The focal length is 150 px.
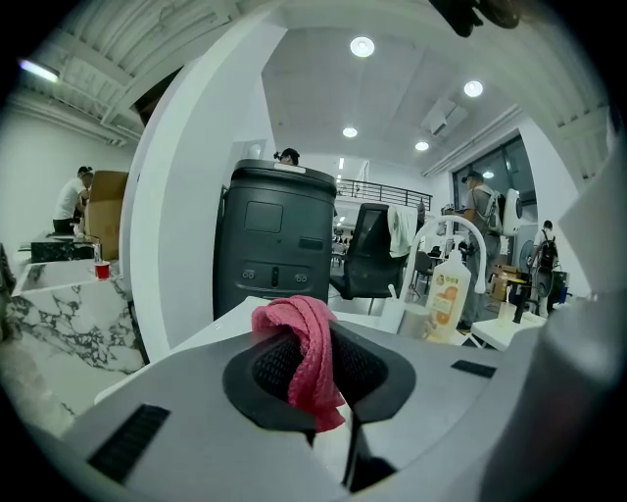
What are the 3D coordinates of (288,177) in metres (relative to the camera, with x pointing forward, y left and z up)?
(0.601, 0.113, 0.313)

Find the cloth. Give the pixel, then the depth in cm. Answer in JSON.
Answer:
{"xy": [318, 351], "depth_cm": 8.0}

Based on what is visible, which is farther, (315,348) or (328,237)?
(328,237)

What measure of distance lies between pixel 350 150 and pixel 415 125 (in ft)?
8.43

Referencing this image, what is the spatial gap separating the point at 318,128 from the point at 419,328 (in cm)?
621.0

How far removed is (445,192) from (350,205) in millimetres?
4062

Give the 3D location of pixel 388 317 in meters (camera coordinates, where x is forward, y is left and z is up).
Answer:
(0.354, -0.198, -0.181)

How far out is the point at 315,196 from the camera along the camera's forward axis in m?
0.67

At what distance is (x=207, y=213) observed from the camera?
18.68 inches

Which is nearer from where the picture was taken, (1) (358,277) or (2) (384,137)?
(1) (358,277)

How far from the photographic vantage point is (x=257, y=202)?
605mm

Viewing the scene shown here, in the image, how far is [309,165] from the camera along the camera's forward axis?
5.45 meters

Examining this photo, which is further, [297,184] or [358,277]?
[358,277]

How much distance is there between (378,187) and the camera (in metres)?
5.36

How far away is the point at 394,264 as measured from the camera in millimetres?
967

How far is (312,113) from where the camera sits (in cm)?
388.8

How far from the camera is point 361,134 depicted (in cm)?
448.5

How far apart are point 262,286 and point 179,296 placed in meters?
0.33
